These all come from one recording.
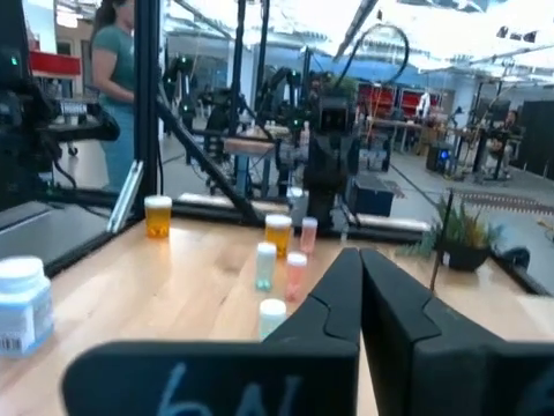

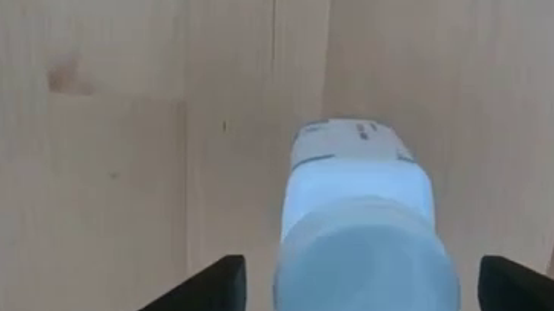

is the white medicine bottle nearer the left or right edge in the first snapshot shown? left
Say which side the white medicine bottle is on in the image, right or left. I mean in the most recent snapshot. right
